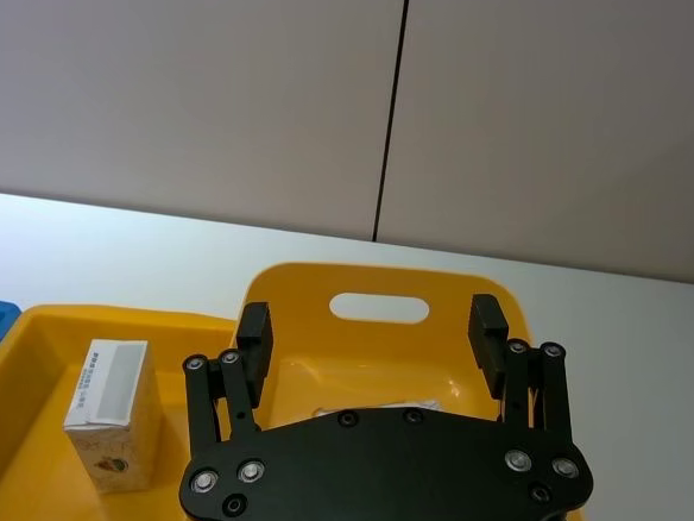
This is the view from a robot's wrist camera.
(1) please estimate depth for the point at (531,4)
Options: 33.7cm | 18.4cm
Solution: 33.7cm
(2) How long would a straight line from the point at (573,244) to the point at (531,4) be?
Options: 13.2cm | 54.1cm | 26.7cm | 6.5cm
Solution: 26.7cm
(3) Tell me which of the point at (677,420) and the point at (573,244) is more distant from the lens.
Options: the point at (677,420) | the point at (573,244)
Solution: the point at (573,244)
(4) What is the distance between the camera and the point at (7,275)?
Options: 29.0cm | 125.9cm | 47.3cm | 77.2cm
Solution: 47.3cm
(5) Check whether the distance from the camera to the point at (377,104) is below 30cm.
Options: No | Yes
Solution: No
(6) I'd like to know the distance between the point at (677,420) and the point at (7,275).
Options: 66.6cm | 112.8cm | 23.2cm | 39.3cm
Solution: 66.6cm
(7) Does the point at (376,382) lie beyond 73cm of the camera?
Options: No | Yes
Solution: No
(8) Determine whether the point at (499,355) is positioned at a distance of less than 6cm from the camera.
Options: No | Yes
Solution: No
